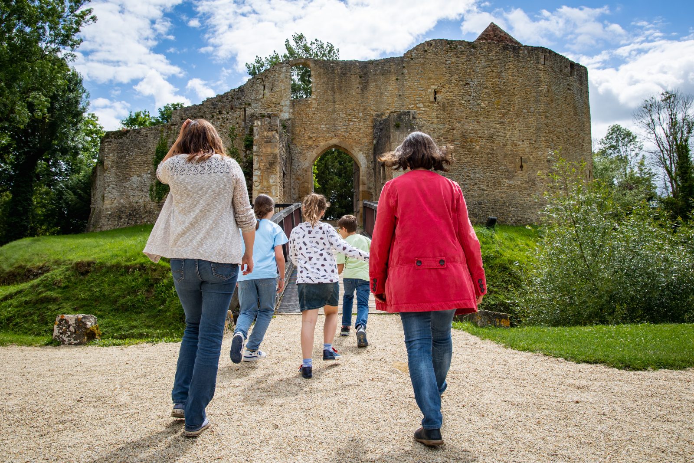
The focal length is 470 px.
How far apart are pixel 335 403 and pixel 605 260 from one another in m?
6.32

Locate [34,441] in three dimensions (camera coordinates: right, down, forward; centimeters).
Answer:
(-165, 111, 250)

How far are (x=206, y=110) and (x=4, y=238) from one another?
10900 millimetres

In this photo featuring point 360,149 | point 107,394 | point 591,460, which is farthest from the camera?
point 360,149

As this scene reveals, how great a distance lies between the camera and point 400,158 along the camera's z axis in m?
2.62

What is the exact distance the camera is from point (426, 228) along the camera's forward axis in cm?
242

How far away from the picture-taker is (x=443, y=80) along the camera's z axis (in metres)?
17.8

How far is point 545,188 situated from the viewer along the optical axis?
18.7 m

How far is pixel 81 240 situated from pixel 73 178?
1169 centimetres

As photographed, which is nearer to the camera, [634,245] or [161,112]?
[634,245]

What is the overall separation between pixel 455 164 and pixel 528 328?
12231 millimetres

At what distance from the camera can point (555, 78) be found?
62.2ft

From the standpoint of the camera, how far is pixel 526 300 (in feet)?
27.9

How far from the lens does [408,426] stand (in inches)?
104

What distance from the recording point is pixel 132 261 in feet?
30.6

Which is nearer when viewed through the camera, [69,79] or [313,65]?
[313,65]

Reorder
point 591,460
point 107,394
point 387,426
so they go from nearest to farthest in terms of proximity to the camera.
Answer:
point 591,460 < point 387,426 < point 107,394

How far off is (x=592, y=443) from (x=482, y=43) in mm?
18314

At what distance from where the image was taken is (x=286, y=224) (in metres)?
9.78

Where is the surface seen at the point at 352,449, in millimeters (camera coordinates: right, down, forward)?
(29, 1078, 2334)

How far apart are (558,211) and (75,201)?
2285cm

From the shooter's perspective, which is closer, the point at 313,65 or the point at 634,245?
the point at 634,245

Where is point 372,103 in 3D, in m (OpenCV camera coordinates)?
(0.97, -4.81, 17.70)
